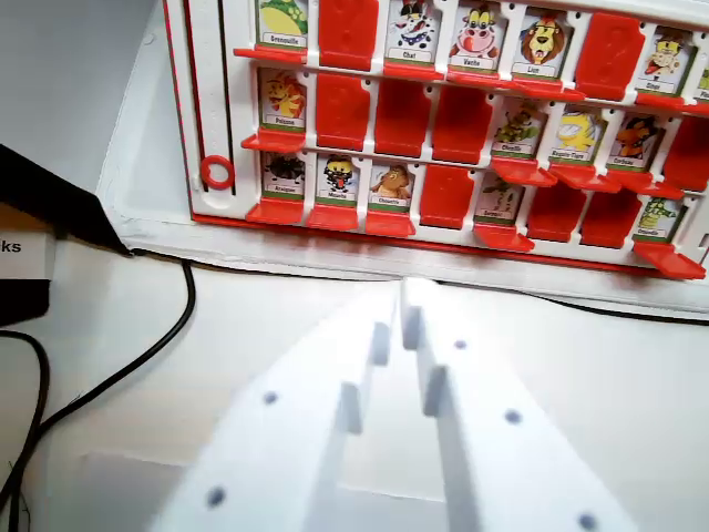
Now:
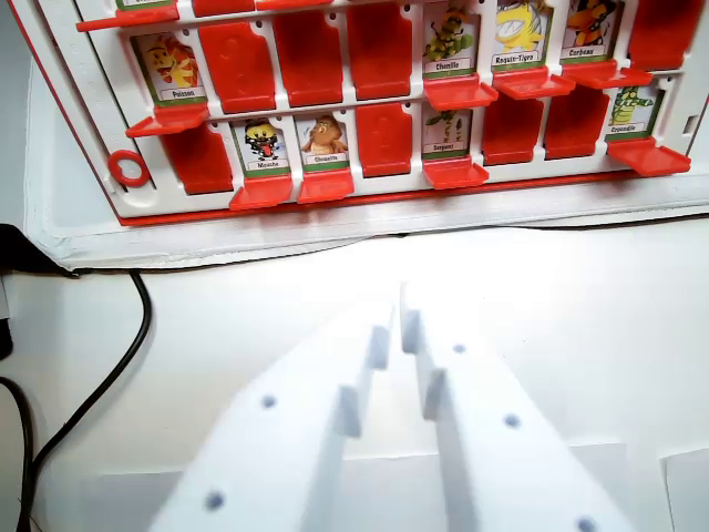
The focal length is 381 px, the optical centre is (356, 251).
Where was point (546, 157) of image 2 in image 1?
[581, 242]
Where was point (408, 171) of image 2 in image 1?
[459, 227]
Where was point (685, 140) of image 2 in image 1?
[700, 252]
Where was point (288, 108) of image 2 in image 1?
[372, 152]
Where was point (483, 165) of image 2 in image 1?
[526, 236]
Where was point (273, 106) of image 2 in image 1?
[360, 149]
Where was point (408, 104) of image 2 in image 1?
[472, 171]
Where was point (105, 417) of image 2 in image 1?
[124, 397]
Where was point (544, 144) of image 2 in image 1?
[581, 230]
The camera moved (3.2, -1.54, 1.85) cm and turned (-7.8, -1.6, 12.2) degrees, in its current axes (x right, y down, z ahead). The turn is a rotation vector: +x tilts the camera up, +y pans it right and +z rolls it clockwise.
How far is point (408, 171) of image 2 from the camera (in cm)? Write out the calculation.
Match in image 1: (459, 227)
Lens distortion: small
With the camera's turn undone = (459, 227) rotated by (7.8, 1.6, -12.2) degrees = (460, 151)
Parallax in x = 460 - 408 = 52 px
Pixels from centre = 460 - 356 = 104 px
Depth = (focal length × move right - pixels from centre × move ahead) / parallax = (381 × 3.2 - 104 × 1.85) / 52 = (1219.2 - 192.4) / 52 = 1026.8 / 52 = 19.7 cm
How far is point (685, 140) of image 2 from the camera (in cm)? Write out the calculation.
Match in image 1: (700, 252)
Lens distortion: small
With the camera's turn undone = (700, 252) rotated by (7.8, 1.6, -12.2) degrees = (714, 122)
Parallax in x = 714 - 685 = 29 px
Pixels from centre = 714 - 356 = 358 px
Depth = (focal length × move right - pixels from centre × move ahead) / parallax = (381 × 3.2 - 358 × 1.85) / 29 = (1219.2 - 662.3) / 29 = 556.9 / 29 = 19.2 cm
